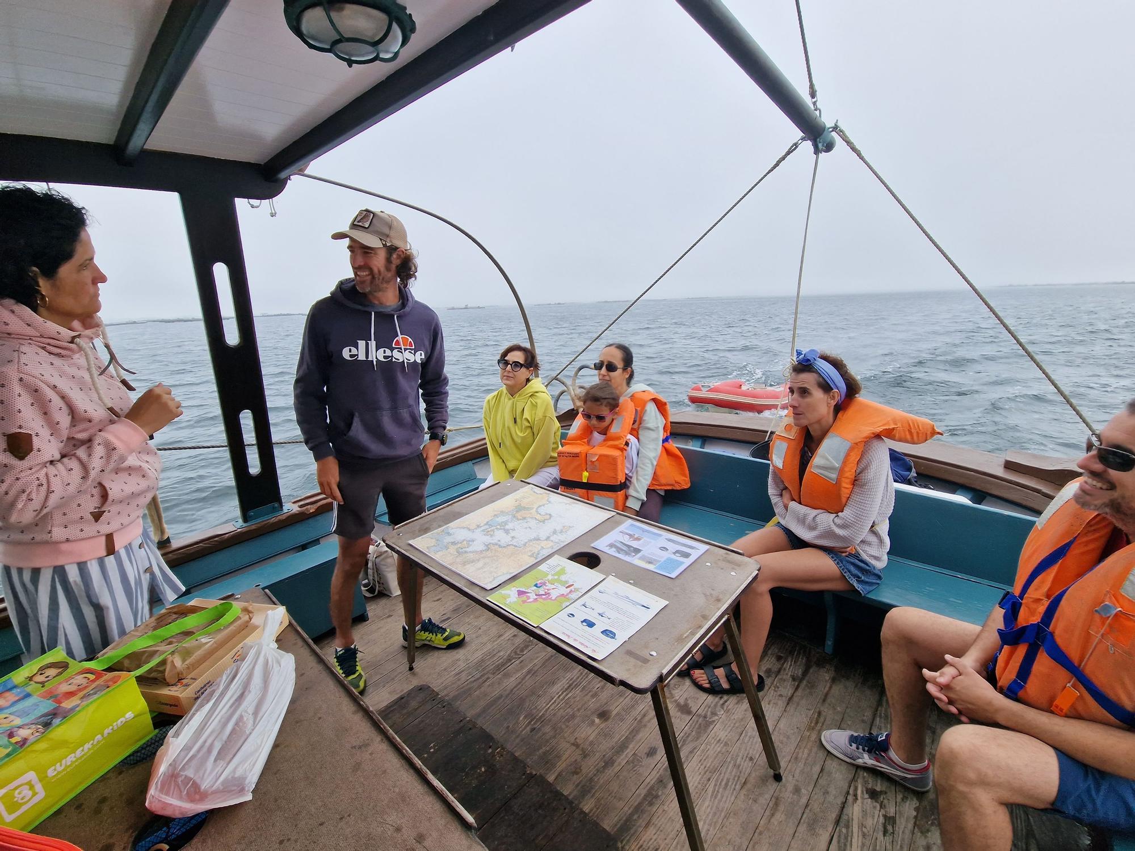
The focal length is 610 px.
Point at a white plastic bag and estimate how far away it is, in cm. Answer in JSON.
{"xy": [225, 733], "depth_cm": 97.0}
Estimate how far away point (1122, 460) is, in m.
1.063
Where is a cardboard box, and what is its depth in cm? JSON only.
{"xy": [206, 669], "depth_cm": 105.3}
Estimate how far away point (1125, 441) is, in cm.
106.3
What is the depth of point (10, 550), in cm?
110.6
